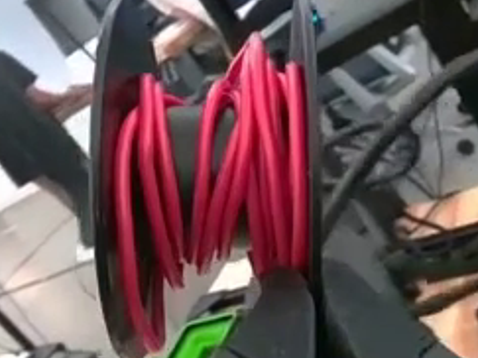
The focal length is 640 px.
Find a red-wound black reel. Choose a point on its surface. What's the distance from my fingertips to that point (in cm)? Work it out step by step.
Where the fingertips would meet: pixel (318, 292), depth ≈ 11.0 cm
Red-wound black reel: pixel (164, 201), depth ≈ 11.6 cm
Ahead = object depth - fingertip depth = 11.6 - 11.0 = 0.6 cm
Right of the fingertips ≈ -2.7 cm
Down from the fingertips ≈ -1.5 cm
Straight-line distance = √(ahead² + right² + down²) = √(0.6² + (-2.7)² + (-1.5)²) = 3.1 cm
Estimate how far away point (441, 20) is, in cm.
104.1
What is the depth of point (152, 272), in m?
0.121
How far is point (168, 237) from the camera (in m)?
0.116
